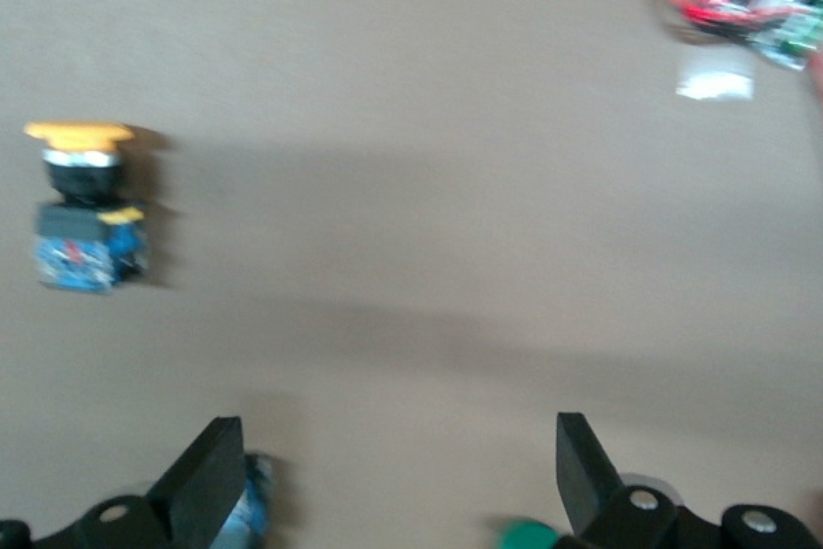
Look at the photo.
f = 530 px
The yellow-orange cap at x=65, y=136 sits two hundred two millimetres from the gripper's fingertips.
